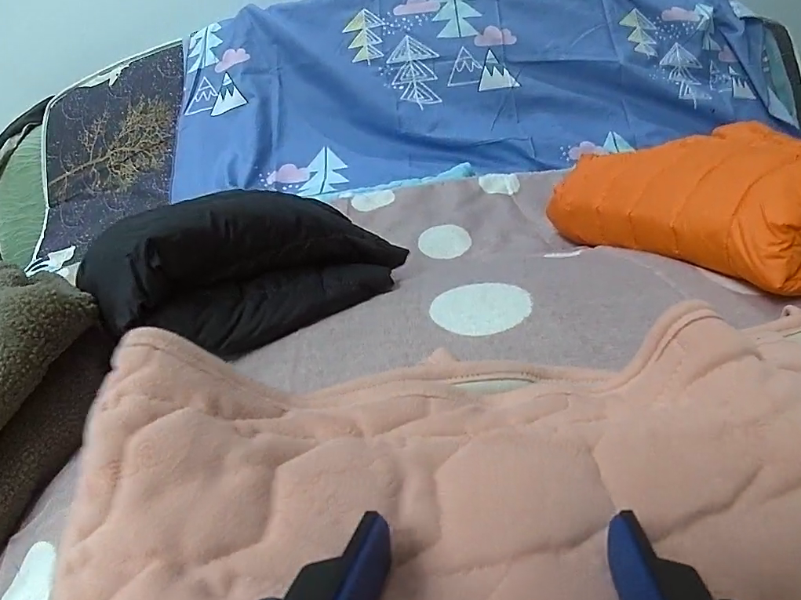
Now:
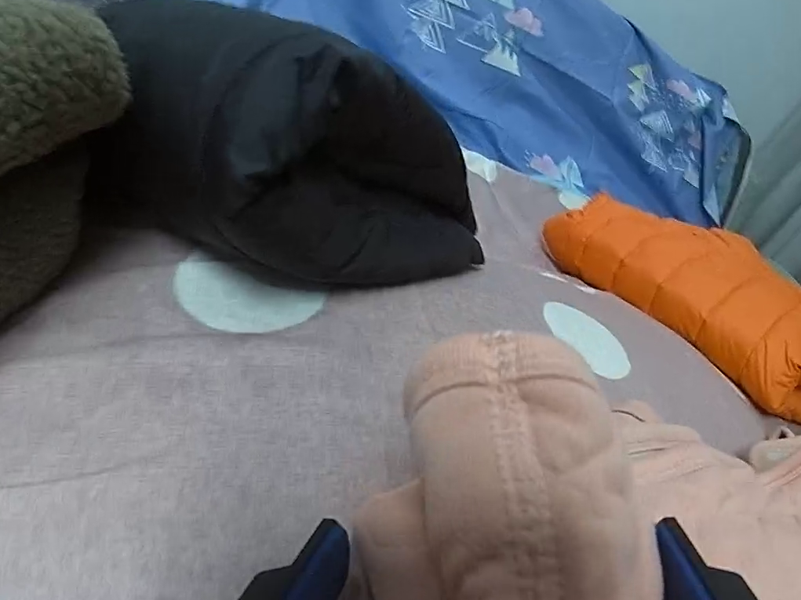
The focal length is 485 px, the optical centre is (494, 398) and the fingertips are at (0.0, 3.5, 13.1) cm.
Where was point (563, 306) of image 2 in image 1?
[471, 286]
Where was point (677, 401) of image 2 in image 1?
[590, 328]
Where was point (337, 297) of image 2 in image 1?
[241, 358]
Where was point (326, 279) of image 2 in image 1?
[223, 352]
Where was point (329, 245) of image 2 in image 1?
[205, 334]
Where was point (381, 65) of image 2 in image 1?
[192, 218]
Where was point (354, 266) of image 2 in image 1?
[232, 338]
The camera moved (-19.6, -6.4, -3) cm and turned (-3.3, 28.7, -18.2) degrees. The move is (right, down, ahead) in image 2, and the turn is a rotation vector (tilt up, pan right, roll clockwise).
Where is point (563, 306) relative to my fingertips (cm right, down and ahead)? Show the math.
Same point in image 1: (471, 286)
Lens distortion: small
Without the rotation = (471, 286) rotated by (3.3, -28.7, 18.2) degrees = (251, 192)
Disparity in x = 251 − 563 = -312 px
Pixels from centre = 251 − 494 = -243 px
Depth = (focal length × move right − pixels from centre × move ahead) ÷ disparity = (485 × (-19.6) − (-243) × (-3)) ÷ (-312) = (-9506 − 729) ÷ (-312) = -10235 ÷ (-312) = 32.8 cm
Right of the camera = (x − centre x) × depth ÷ focal length = (563 − 494) × 32.8 ÷ 485 = 4.7 cm
Down from the camera = (y − centre y) × depth ÷ focal length = (306 − 398) × 32.8 ÷ 485 = -6.2 cm
From the fingertips = (right, down, depth) − fingertips = (4.7, -6.2, 32.8) − (0.0, 3.5, 13.1) = (4.7, -9.7, 19.7) cm
Between the fingers? no
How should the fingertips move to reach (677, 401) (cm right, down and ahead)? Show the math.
Same point in image 1: (590, 328)
Lens distortion: small
Without the rotation = (590, 328) rotated by (3.3, -28.7, 18.2) degrees = (368, 293)
Disparity in x = 368 − 677 = -309 px
Pixels from centre = 368 − 494 = -126 px
Depth = (focal length × move right − pixels from centre × move ahead) ÷ disparity = (485 × (-19.6) − (-126) × (-3)) ÷ (-309) = (-9506 − 378) ÷ (-309) = -9884 ÷ (-309) = 32.0 cm
Right of the camera ≈ 12.7 cm
Down from the camera ≈ 0.2 cm
From the fingertips = (right, down, depth) − fingertips = (12.7, 0.2, 32.0) − (0.0, 3.5, 13.1) = (12.7, -3.3, 18.9) cm
Between the fingers? no
